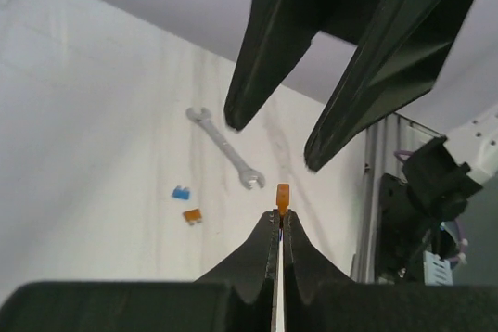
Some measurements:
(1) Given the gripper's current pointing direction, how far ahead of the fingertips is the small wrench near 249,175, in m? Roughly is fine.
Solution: 0.23 metres
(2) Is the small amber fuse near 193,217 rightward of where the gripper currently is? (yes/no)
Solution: no
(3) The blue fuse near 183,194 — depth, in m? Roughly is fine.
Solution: 0.44 metres
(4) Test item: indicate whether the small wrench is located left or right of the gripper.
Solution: left
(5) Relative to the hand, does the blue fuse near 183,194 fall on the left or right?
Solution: left
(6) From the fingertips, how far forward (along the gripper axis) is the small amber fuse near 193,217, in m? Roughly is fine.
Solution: 0.15 metres
